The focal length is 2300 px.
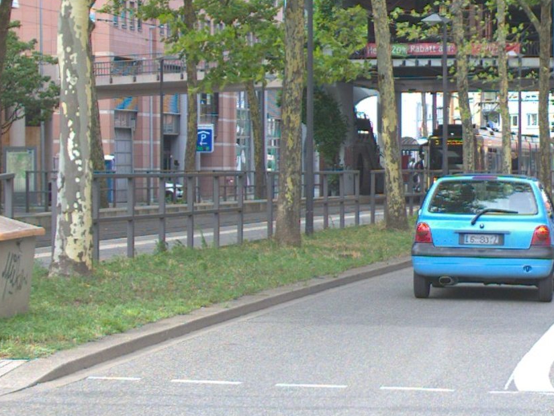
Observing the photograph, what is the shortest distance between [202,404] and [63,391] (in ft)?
3.90

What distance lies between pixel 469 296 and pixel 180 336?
23.9ft

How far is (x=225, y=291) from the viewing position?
23240 millimetres

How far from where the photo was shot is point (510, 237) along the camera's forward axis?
24482mm

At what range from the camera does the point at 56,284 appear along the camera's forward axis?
72.9ft

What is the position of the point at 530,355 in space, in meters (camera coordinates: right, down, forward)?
(1.99, 1.16, 18.08)

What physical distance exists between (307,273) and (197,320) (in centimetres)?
706

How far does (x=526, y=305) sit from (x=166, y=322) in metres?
5.56

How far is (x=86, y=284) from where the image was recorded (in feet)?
74.9

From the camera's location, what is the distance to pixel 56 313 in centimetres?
1951

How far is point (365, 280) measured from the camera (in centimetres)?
2808

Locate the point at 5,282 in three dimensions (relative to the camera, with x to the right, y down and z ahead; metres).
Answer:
(-2.19, 0.60, 18.62)

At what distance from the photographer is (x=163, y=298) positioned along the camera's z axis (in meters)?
21.9

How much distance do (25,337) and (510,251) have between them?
8.07m

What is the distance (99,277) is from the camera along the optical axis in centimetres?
2348

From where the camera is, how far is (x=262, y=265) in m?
28.1

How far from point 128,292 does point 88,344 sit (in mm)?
5074

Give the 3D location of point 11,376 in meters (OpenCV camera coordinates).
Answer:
(-1.77, 1.12, 15.42)
